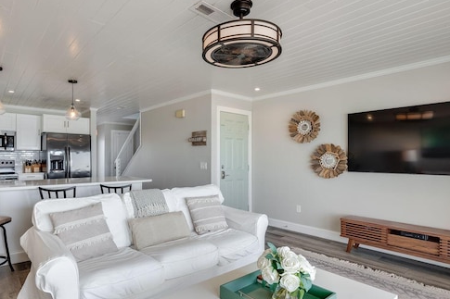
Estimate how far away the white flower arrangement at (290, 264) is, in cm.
143.3
